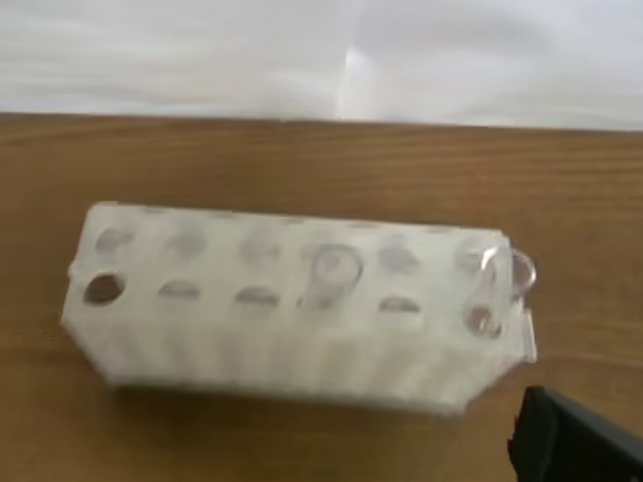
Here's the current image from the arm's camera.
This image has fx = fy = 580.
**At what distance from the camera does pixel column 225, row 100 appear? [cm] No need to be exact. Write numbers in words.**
thirty-eight centimetres

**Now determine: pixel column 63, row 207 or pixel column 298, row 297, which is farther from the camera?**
pixel column 63, row 207

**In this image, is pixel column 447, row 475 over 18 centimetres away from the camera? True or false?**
true

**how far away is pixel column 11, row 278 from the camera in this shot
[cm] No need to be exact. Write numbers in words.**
thirty-two centimetres

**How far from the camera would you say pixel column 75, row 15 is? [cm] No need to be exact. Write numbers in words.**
thirty-two centimetres

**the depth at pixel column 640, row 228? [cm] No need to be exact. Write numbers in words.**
thirty-eight centimetres

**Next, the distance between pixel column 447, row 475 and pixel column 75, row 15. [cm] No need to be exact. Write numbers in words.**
thirty-two centimetres

